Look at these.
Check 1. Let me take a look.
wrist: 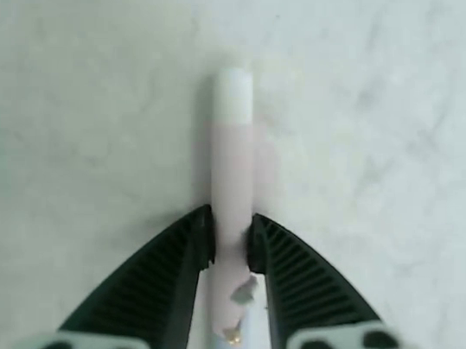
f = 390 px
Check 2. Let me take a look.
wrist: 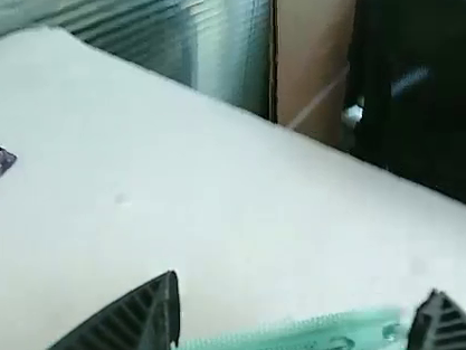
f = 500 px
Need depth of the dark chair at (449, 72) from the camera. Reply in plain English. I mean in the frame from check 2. Close to 0.567m.
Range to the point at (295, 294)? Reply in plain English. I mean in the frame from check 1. It's roughly 0.095m from the lens.
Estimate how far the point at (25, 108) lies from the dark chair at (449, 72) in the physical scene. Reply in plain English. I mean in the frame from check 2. The distance is about 0.486m.
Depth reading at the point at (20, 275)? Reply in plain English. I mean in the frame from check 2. It's roughly 0.413m from the lens.
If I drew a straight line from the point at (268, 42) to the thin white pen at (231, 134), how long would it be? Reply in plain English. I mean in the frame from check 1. ~0.030m
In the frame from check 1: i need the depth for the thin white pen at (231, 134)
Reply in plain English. The thin white pen at (231, 134) sits about 0.121m away.
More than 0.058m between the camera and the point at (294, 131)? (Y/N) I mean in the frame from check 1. Y
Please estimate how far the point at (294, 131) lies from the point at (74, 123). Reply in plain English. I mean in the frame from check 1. It comes to 0.068m.
